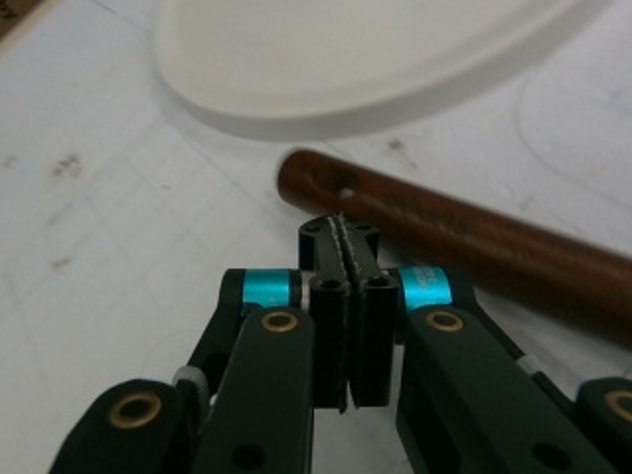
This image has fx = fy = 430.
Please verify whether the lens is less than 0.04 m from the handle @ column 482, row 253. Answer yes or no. No.
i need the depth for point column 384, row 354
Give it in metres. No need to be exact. Estimated at 0.07 m.
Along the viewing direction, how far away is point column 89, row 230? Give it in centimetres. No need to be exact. It's roughly 17 cm from the lens.
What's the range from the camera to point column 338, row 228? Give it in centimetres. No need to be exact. Point column 338, row 228 sits about 10 cm away.
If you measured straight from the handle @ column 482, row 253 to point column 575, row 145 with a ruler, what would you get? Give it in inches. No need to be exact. Best guess: 2 in.
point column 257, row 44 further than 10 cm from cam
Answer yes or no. Yes.
